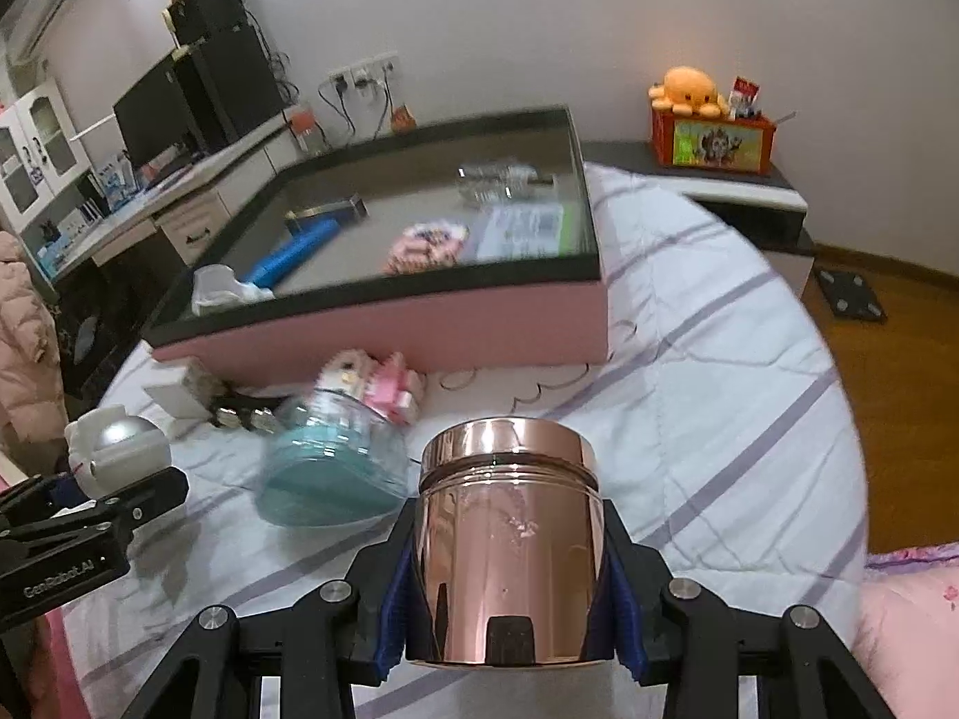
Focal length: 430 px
Q1. Would a line sliding down from the top of the photo reach the shiny rose-gold cylinder at pixel (508,543) before the orange plush at pixel (688,92)?
[A] yes [B] no
A1. [B] no

Q2. Working up from the photo's lower edge, would the orange plush at pixel (688,92) be met sooner than the shiny rose-gold cylinder at pixel (508,543)?
[A] no [B] yes
A2. [A] no

Q3. To retreat from the orange plush at pixel (688,92), should a gripper at the image's centre head left or right in the picture?
[A] right [B] left
A3. [B] left

Q4. If the orange plush at pixel (688,92) were pushed sideways until it fit snugly against the shiny rose-gold cylinder at pixel (508,543), which way would it travel in the photo, right or left?
[A] left [B] right
A4. [A] left

Q5. Someone says the shiny rose-gold cylinder at pixel (508,543) is nearer to the camera than the orange plush at pixel (688,92). Are they right?
[A] yes [B] no
A5. [A] yes

